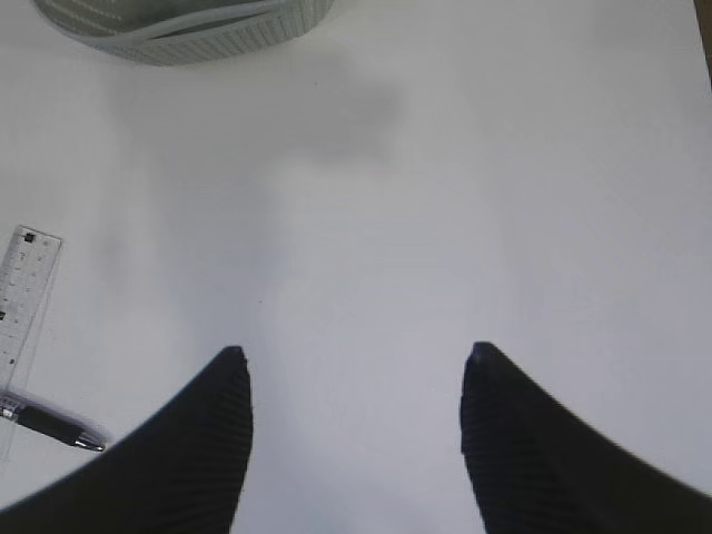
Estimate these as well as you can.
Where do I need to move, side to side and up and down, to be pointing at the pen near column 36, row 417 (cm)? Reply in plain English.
I'd say 19.0 cm left and 16.1 cm down.
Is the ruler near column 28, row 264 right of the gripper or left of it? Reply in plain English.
The ruler near column 28, row 264? left.
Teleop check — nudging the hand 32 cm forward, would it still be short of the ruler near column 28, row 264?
no
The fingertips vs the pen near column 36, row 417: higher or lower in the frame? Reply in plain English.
The fingertips are higher in the frame.
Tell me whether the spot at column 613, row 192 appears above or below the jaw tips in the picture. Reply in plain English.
The spot at column 613, row 192 appears above the jaw tips in the picture.
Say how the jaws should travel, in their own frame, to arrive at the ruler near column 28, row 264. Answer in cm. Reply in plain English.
Shift 19.5 cm left, 7.7 cm down and 20.9 cm forward.
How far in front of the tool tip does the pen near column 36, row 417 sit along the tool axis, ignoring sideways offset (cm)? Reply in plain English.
16.8 cm.
